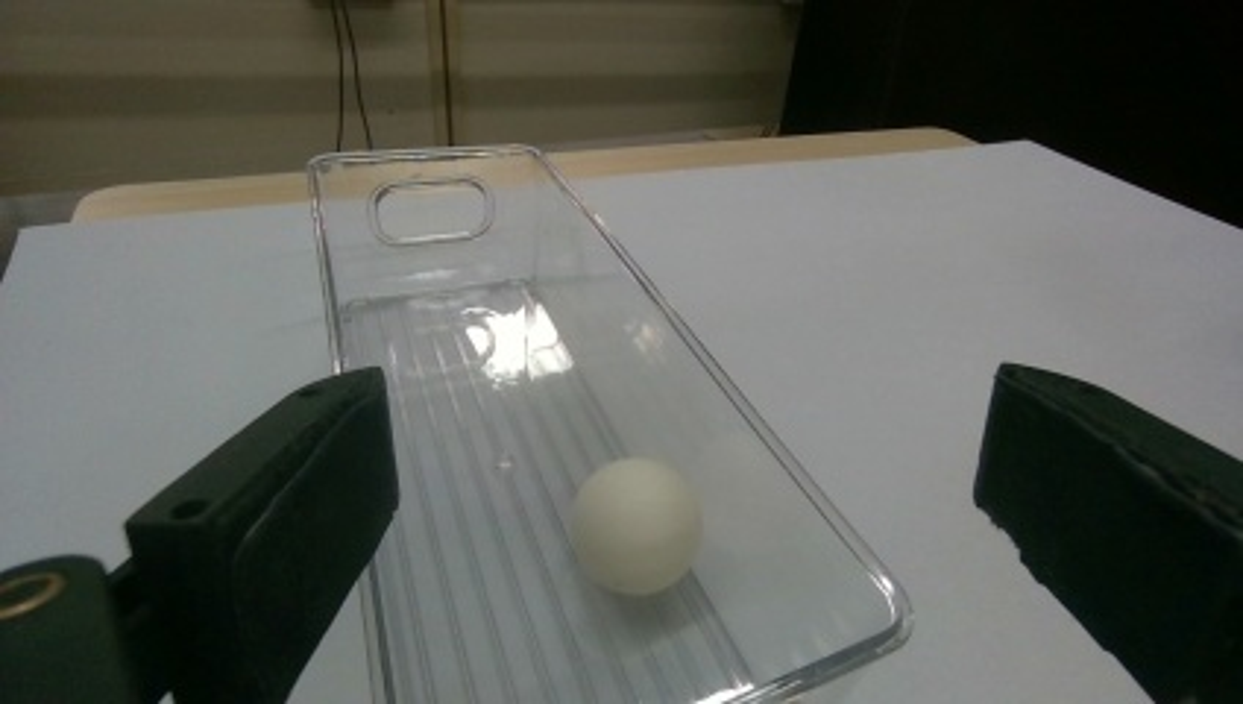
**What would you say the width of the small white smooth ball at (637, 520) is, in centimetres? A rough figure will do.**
Probably around 4 cm.

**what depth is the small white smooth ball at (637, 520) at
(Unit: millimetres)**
About 182 mm from the camera.

